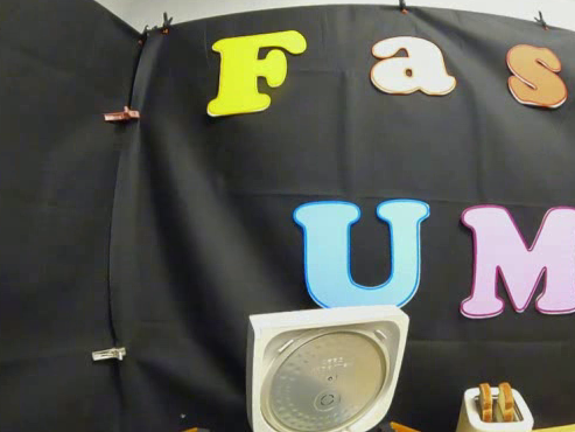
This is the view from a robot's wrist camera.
- Does the gap between the lens and pixel 228,110 exceed 0.5 m? Yes or no?
- Yes
- I'm trying to figure out how much farther back pixel 216,356 is than pixel 263,392. Any idea in m?
- Close to 0.469 m.
- Where along the depth axis is pixel 285,239, counting from the camera in m?
- 0.932 m from the camera.
